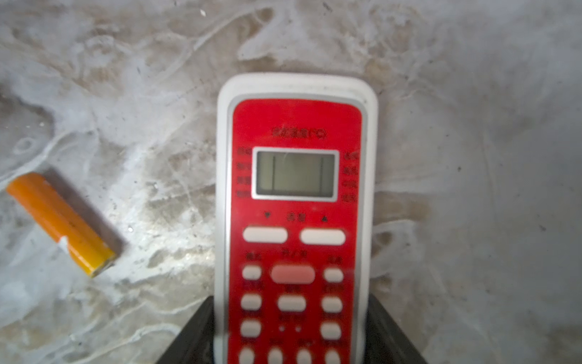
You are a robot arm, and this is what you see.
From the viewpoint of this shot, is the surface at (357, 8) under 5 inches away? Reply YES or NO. YES.
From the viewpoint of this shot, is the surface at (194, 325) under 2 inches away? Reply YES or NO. NO.
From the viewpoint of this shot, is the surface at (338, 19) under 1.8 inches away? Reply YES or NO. NO.
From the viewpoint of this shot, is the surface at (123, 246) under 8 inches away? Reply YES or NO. YES.
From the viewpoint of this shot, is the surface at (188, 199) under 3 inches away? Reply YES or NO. NO.
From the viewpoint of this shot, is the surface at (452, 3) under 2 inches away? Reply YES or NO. NO.
